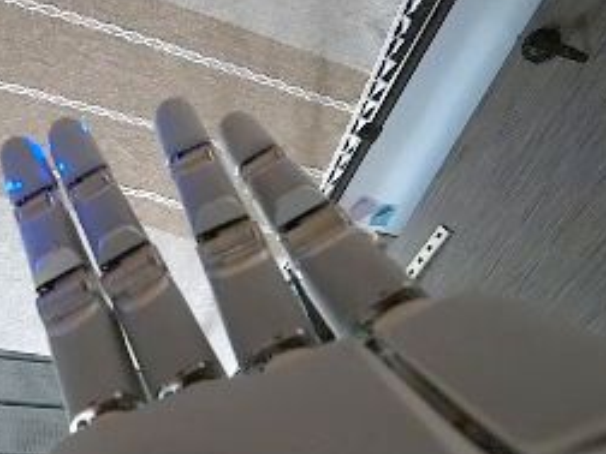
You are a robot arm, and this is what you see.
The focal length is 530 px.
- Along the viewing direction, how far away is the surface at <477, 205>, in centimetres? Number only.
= 188.4
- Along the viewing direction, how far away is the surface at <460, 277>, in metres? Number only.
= 1.916
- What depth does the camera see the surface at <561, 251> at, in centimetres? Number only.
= 174.3
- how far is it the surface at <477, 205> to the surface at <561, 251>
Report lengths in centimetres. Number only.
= 24.5
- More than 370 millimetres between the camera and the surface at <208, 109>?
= yep
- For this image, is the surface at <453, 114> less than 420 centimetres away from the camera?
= yep
